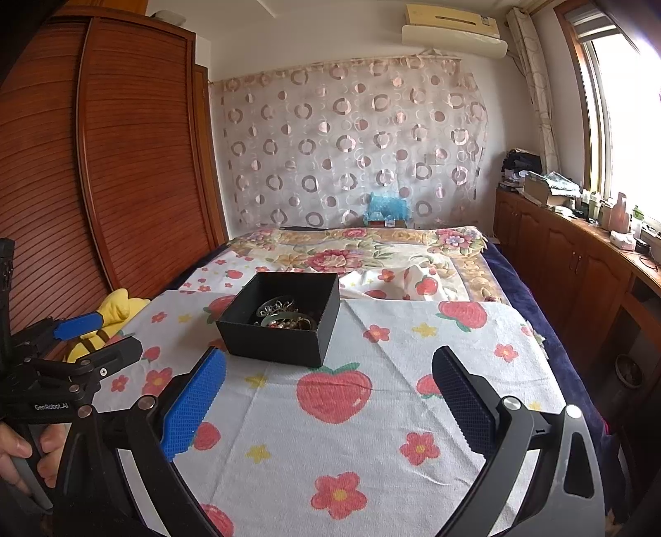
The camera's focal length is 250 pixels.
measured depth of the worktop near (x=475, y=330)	30.1 cm.
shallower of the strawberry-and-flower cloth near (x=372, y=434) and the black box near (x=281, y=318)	The strawberry-and-flower cloth.
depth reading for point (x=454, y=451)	16.6 cm.
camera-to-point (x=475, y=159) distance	165.3 cm.
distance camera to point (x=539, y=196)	115.5 cm.
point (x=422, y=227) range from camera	203.0 cm.
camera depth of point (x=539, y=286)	120.7 cm.
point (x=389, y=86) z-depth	153.9 cm.
